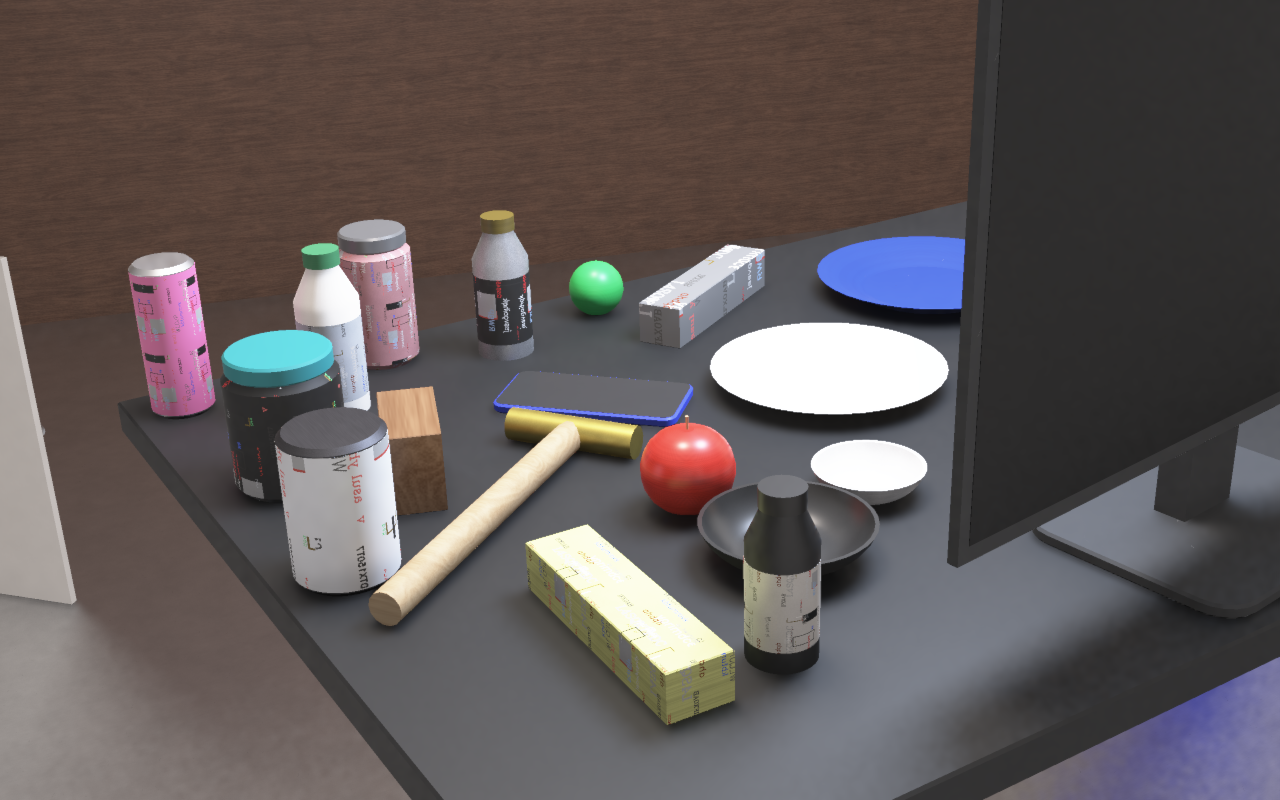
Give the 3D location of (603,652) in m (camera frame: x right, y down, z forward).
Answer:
(-0.023, 0.156, 0.964)

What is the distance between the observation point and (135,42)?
400.4 centimetres

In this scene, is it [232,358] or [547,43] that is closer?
[232,358]

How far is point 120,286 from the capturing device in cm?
423.2

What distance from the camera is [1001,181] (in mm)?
828

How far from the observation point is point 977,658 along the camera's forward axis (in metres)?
0.961

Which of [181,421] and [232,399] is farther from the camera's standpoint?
[181,421]

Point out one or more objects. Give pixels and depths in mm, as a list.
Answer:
- phone (597, 397): 1323 mm

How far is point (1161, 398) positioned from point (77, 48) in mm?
3569

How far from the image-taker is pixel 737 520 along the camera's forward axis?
3.640 ft

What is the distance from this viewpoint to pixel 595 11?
4297 mm

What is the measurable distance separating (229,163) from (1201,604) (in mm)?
3589

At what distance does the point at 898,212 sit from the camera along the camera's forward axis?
479.1 centimetres

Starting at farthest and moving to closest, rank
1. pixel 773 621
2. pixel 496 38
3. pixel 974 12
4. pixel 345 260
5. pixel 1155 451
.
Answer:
1. pixel 974 12
2. pixel 496 38
3. pixel 345 260
4. pixel 1155 451
5. pixel 773 621

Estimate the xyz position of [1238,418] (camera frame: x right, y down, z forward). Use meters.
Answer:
(0.411, 0.013, 1.074)

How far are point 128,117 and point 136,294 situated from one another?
3003mm

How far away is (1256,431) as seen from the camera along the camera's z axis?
1242 millimetres

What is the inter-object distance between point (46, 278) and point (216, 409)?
10.156 feet
